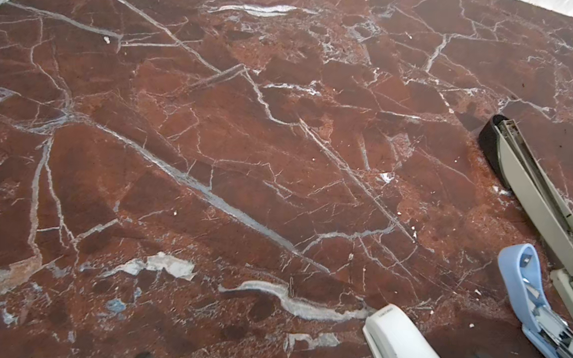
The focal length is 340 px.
- Looking at this photo, what's the depth of the surface at <295, 202>? Reply in plain English.
- Maybe 0.27 meters.
- distance from camera to the surface at <464, 6>? Reply in plain English.
- 0.45 meters or so.
- Does the surface at <557, 149> lie farther from the camera than the surface at <514, 61>? (Y/N)
- N
- Let me know the depth of the surface at <15, 295>. Reply in plain English.
- Roughly 0.21 meters.
- How far into the scene is the surface at <464, 292>, counting from the camera? Reply in plain English.
- 0.25 meters, roughly.
- camera to the surface at <363, 289> distance pls
Reply in plain English.
- It's about 0.24 meters away.
- If you stretched a string from the surface at <514, 61> straight to the surface at <557, 149>, how long would it be? Reply in plain English.
- It comes to 0.13 meters.
